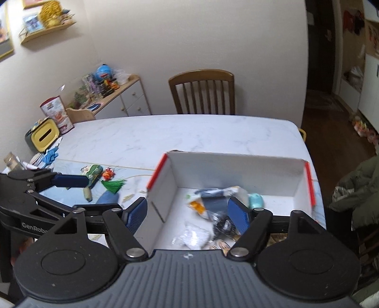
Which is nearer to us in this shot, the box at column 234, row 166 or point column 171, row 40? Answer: The box at column 234, row 166
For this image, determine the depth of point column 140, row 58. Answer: 119.4 centimeters
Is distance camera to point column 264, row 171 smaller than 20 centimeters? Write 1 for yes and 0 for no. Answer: 0
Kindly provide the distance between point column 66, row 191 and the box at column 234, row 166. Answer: 53.6 centimeters
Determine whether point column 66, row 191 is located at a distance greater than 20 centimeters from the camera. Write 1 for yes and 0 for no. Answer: 1
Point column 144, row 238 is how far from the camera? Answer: 28.5 centimeters
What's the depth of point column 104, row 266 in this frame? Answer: 4.5 centimeters
